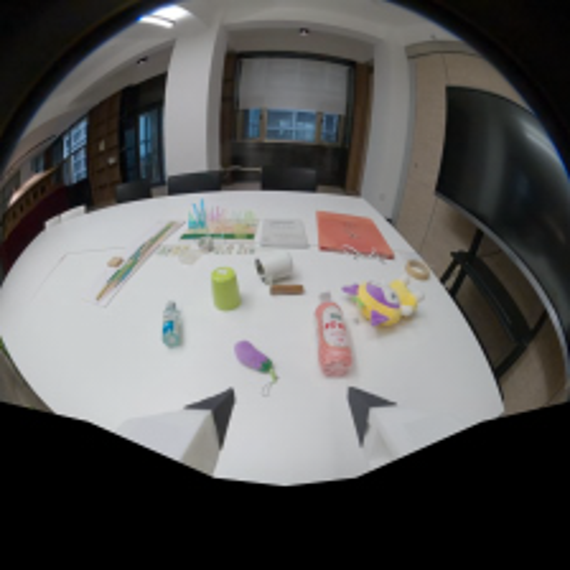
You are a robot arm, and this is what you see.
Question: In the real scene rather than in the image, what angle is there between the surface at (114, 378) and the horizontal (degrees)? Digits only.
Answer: 0

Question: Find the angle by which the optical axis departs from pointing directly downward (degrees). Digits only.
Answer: 51

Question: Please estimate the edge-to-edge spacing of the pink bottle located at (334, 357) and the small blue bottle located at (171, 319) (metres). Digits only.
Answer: 0.290

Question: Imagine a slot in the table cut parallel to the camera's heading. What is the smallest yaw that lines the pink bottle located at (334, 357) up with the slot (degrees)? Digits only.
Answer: 2

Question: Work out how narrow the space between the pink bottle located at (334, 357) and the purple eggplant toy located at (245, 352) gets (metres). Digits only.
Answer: 0.084

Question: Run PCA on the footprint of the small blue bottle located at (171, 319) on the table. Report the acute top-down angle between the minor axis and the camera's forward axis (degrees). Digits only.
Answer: 70

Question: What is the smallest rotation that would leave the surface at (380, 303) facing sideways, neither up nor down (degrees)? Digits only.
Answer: 51

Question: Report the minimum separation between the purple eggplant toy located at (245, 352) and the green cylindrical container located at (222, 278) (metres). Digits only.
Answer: 0.123

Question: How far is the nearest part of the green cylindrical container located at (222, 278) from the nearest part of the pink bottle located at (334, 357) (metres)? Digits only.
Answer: 0.188

